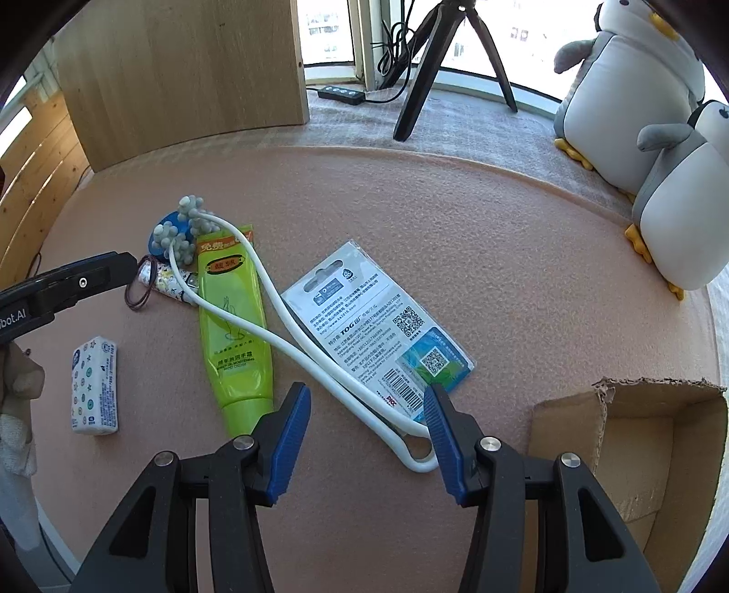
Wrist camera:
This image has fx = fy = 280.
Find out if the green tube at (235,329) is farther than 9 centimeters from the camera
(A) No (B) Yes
(B) Yes
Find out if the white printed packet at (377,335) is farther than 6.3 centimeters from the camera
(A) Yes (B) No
(A) Yes
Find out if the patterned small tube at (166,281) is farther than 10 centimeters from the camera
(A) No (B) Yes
(B) Yes
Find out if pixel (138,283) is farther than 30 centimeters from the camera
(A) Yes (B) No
(B) No
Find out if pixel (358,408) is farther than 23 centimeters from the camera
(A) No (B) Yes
(A) No
